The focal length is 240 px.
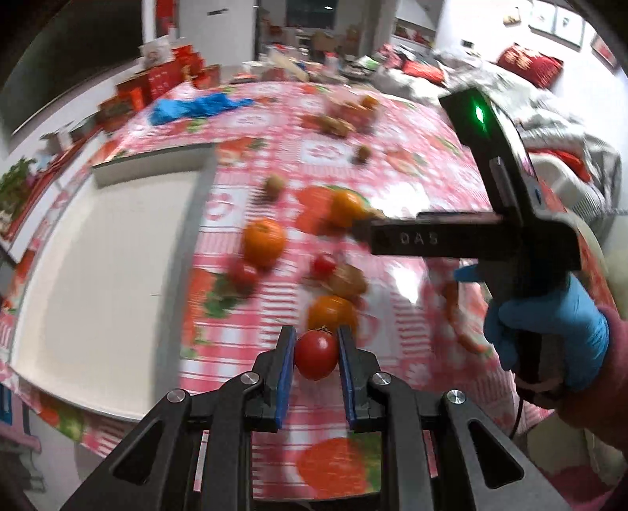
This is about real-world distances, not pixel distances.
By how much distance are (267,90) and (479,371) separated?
0.694 metres

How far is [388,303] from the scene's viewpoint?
189 mm

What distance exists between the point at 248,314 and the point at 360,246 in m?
0.116

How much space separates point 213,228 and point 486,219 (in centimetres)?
22.0

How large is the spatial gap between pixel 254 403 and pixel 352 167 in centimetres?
29.9

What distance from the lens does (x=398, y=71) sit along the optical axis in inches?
72.67

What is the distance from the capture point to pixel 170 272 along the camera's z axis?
7.19 inches

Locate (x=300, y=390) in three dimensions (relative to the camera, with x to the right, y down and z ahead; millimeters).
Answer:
(-9, 88, 142)

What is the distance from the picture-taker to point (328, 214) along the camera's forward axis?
22.5cm

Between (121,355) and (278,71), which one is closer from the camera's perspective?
(121,355)

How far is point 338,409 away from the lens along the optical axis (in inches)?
5.33

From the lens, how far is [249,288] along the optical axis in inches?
7.01

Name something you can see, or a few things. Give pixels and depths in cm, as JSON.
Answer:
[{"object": "red tomato", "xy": [316, 353], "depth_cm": 10.5}]

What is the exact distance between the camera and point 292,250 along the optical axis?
213mm

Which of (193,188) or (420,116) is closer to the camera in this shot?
(193,188)

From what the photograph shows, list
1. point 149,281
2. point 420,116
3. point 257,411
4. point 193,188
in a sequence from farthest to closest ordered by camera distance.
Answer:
point 420,116
point 193,188
point 149,281
point 257,411

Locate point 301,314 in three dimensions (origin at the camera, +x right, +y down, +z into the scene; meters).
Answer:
(-0.010, 0.044, 0.178)

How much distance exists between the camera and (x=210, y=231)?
0.218m
